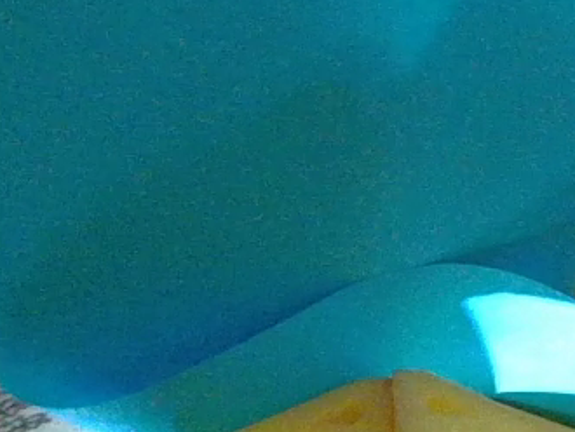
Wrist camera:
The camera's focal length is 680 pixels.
### Going by depth from the camera, is the spot at pixel [392, 288] the nearer one relative to the sheet at [305, 35]?
no

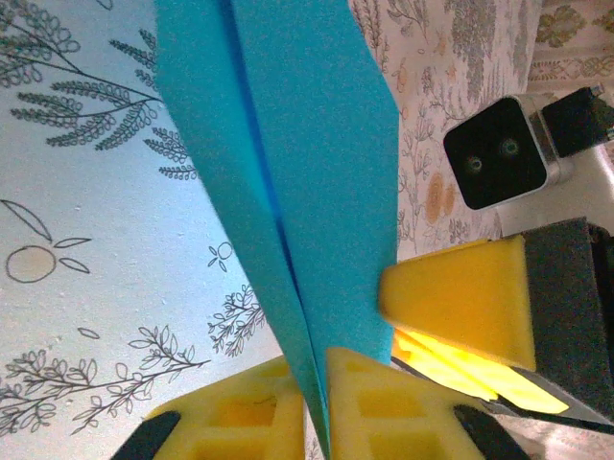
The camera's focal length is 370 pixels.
### Going by depth from the camera, is the spot at pixel [563, 204] the nearer one relative to the spot at pixel [259, 385]?
no

